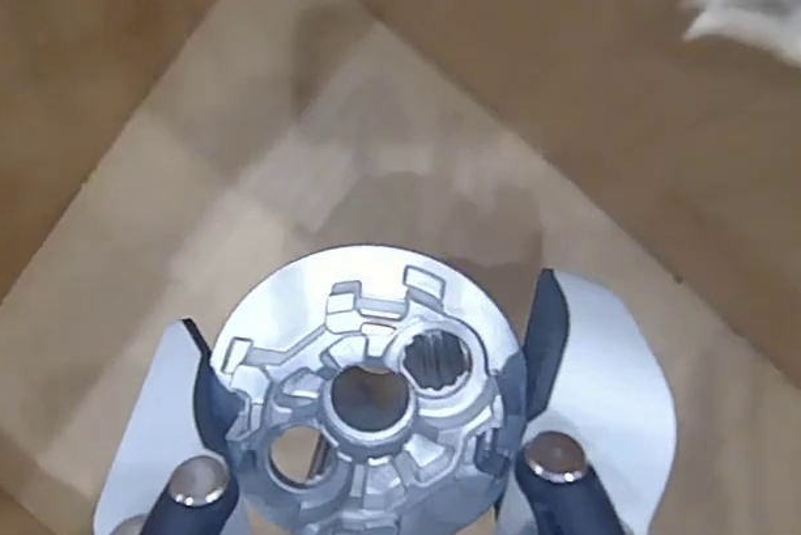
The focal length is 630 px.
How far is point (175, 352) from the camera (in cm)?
11.1
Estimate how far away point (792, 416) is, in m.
0.21
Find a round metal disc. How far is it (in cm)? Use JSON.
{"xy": [361, 420], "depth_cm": 10.4}
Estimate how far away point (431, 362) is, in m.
0.10
